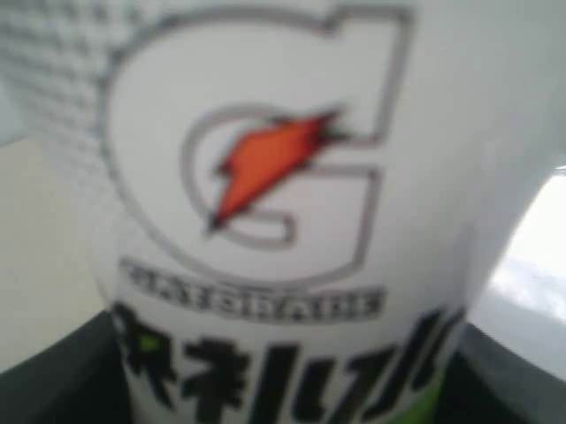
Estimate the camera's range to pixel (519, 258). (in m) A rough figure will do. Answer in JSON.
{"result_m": 0.21}
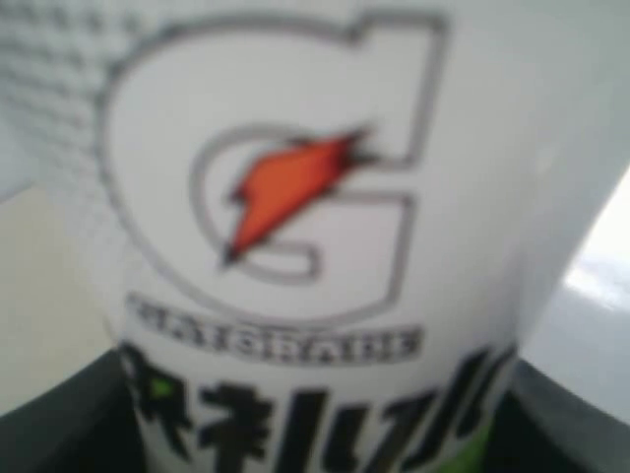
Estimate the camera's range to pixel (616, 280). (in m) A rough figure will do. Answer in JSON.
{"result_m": 0.20}
